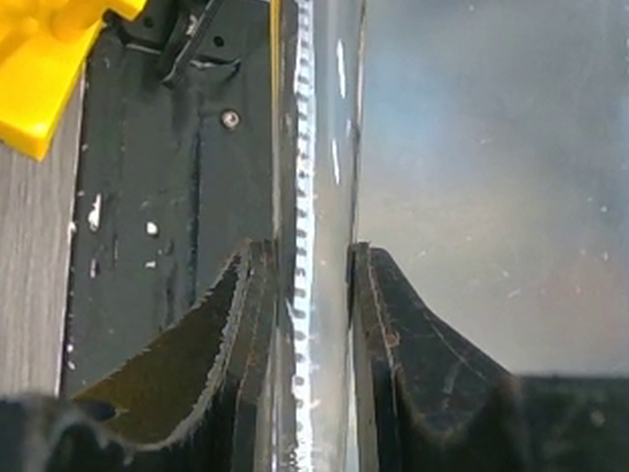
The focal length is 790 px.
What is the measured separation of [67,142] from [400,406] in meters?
0.320

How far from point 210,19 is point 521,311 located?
0.278 metres

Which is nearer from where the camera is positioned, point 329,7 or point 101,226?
point 329,7

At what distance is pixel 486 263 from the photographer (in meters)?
0.510

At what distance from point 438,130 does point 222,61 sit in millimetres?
162

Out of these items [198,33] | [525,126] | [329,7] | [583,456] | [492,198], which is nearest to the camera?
[583,456]

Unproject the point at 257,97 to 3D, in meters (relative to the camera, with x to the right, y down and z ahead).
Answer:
(-0.031, -0.076, 0.427)

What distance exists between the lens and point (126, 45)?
39.1cm

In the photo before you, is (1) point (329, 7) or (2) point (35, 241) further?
(2) point (35, 241)

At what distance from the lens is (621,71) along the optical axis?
0.651 m

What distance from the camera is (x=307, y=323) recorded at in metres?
0.142

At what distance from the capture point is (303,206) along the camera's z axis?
135 millimetres

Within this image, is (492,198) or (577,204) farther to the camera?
(577,204)

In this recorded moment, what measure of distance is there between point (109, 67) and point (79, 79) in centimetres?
1.8

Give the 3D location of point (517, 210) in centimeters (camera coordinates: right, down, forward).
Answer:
(13.8, -1.8, 53.8)

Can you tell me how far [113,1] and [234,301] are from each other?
0.216 metres

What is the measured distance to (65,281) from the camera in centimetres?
35.5

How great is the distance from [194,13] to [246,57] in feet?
0.135

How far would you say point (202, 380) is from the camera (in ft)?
0.275

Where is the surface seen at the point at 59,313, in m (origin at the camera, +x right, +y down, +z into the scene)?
(-0.111, 0.033, 0.351)

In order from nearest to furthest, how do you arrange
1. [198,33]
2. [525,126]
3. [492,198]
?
[198,33]
[492,198]
[525,126]

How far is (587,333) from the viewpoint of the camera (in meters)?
0.558

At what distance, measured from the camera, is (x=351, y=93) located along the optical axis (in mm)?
129
